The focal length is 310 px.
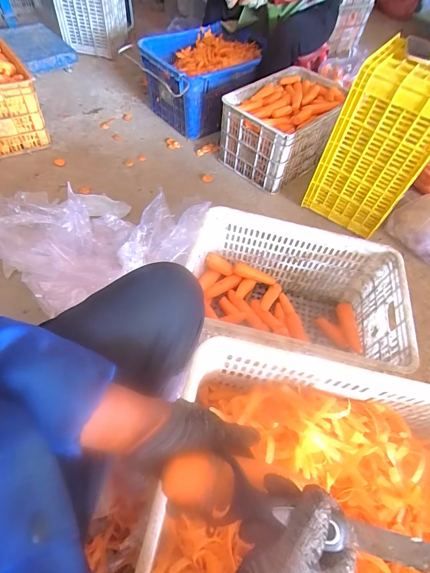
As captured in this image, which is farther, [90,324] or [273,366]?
[273,366]

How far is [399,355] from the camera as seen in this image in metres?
0.68

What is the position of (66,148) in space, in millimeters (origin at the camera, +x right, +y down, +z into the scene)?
(-670, -622, 1374)

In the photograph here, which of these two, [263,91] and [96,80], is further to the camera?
[96,80]

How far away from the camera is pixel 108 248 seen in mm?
916

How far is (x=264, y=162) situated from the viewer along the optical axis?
48.38 inches

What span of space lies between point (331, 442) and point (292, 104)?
48.99 inches

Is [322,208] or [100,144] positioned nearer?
[322,208]

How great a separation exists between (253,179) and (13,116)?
1.02 metres

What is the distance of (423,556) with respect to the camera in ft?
0.82

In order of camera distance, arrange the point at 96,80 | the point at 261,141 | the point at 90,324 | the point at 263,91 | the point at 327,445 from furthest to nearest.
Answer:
the point at 96,80 > the point at 263,91 > the point at 261,141 > the point at 327,445 > the point at 90,324

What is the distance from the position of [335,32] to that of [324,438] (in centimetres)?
257.5

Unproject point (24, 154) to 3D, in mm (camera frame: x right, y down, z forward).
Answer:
(-844, -585, 1349)

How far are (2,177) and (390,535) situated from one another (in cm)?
158.4

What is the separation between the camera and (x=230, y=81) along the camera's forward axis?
4.327 feet

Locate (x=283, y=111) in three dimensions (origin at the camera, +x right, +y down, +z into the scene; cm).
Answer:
(27.7, -71.0, 123.4)

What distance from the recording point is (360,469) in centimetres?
55.4

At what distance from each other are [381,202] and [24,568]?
1.21 meters

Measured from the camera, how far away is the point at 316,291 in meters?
1.01

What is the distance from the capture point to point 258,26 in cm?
151.1

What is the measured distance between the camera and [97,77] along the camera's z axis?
1.75 m

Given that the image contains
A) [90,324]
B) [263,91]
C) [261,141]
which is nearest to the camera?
[90,324]

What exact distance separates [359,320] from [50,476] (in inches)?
34.27
